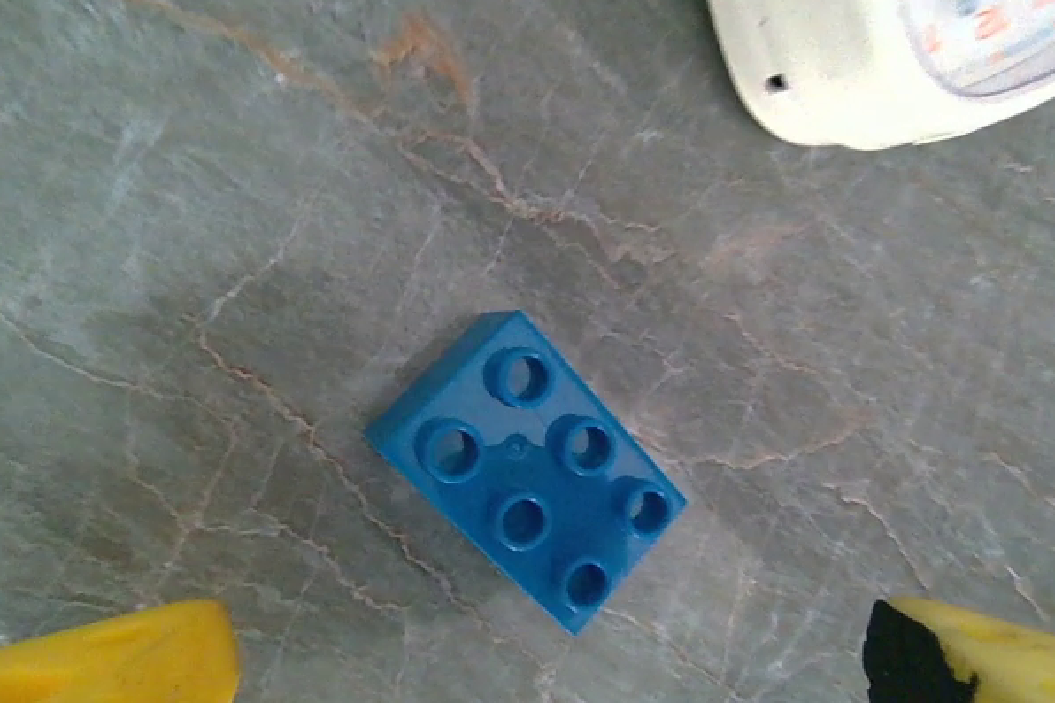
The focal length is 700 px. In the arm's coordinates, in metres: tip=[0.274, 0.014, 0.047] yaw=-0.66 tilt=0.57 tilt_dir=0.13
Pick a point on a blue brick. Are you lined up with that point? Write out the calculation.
Blue brick: at (526, 470)
Spot straight below the gripper: (457, 553)
Offset right in the picture ≈ 0.006 m
Offset up in the picture ≈ 0.018 m
Picture right, in the arm's axes = (cos(yaw), sin(yaw)) = (cos(-0.66), sin(-0.66)) = (0.790, -0.613)
Picture up, in the arm's axes = (-sin(yaw), cos(yaw)) = (0.613, 0.790)
Move = offset right × picture right + offset up × picture up = 0.006 × (0.790, -0.613) + 0.018 × (0.613, 0.790) = (0.016, 0.011) m
Goal = tip + move = (0.274, 0.014) + (0.016, 0.011) = (0.290, 0.025) m
Distance to move = √(0.016² + 0.011²) = 0.019 m
Lined up (within 0.02 m)? 0.019 < 0.02, so yes
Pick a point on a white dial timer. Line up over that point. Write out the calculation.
White dial timer: at (898, 41)
Spot straight below the gripper: (457, 553)
Offset right in the picture ≈ 0.063 m
Offset up in the picture ≈ 0.087 m
Picture right, in the arm's axes = (cos(yaw), sin(yaw)) = (cos(-0.66), sin(-0.66)) = (0.790, -0.613)
Picture up, in the arm's axes = (-sin(yaw), cos(yaw)) = (0.613, 0.790)
Move = offset right × picture right + offset up × picture up = 0.063 × (0.790, -0.613) + 0.087 × (0.613, 0.790) = (0.103, 0.030) m
Goal = tip + move = (0.274, 0.014) + (0.103, 0.030) = (0.377, 0.044) m
Distance to move = √(0.103² + 0.030²) = 0.107 m
Lined up before moving (within 0.02 m)? 0.107 ≥ 0.02, so no
